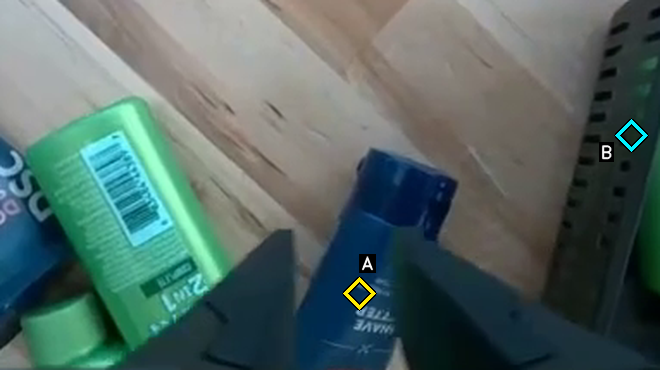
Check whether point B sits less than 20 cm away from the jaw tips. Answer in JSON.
{"value": true}
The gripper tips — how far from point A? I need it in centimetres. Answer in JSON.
{"value_cm": 5.7}
